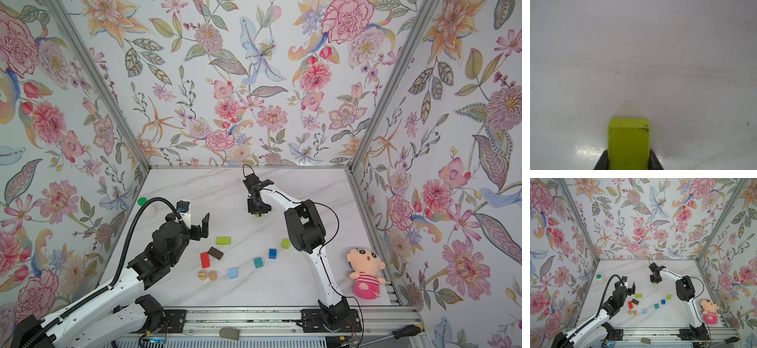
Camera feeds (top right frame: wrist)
- Estimate the distance from the camera to the lime-green block at 628,141.
a: 16 cm
b: 8 cm
c: 4 cm
d: 2 cm
- b
- Sideways and up-down adjustment to point the claw at the lime-green block at 628,141?
a: 0 cm right, 2 cm up
b: 0 cm right, 2 cm down
- a
